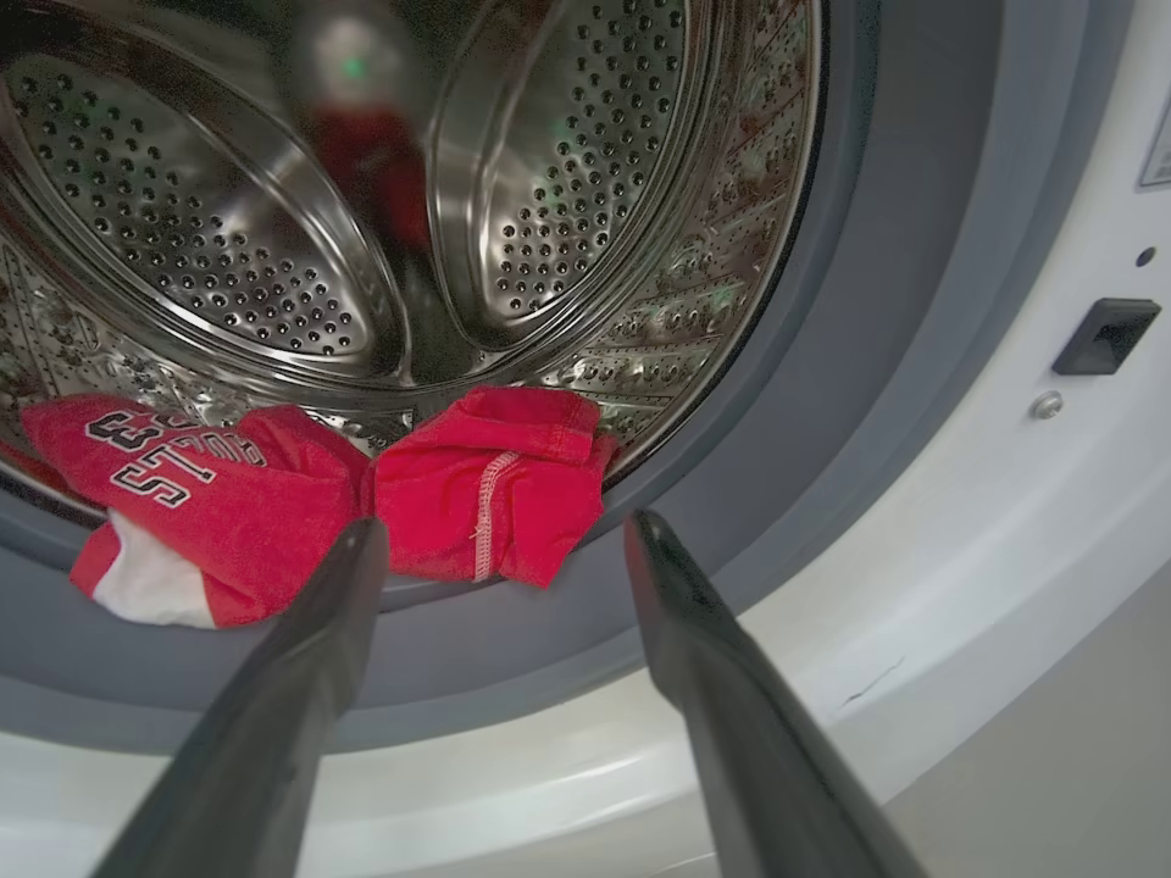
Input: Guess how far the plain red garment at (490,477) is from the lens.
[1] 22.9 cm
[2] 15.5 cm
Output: 1
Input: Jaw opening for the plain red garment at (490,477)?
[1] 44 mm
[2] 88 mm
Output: 2
